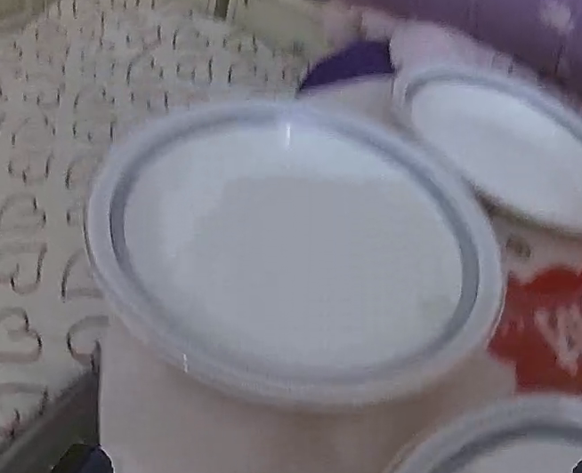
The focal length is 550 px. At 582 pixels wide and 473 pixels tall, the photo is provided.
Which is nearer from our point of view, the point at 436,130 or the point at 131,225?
the point at 131,225

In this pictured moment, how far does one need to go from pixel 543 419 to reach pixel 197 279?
15.6cm

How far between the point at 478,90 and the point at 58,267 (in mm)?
601

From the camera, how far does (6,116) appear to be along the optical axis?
3.209ft

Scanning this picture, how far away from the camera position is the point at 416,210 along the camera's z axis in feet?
0.986

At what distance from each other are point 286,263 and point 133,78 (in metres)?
1.007

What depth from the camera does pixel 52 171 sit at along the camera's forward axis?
35.27 inches

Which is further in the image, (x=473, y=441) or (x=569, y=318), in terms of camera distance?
(x=569, y=318)

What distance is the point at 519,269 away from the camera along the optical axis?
29.5 cm

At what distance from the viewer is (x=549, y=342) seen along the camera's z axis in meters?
0.261

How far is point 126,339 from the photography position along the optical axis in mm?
218

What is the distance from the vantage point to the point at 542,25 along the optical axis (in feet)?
2.135

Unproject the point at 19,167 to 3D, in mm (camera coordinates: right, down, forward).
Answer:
(-460, -125, 885)

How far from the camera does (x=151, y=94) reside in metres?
1.108

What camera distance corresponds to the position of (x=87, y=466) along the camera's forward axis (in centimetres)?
8.4

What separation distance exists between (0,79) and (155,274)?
1060 millimetres

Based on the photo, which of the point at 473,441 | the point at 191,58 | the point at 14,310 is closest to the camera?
the point at 473,441

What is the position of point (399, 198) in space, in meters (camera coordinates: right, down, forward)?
(0.058, -0.021, 0.303)

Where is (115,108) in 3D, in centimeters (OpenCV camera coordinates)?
(-34.1, -25.4, 105.3)

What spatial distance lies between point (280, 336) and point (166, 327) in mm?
47

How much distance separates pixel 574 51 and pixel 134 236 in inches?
25.17

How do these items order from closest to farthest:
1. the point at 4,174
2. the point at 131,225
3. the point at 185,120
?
the point at 131,225 < the point at 185,120 < the point at 4,174
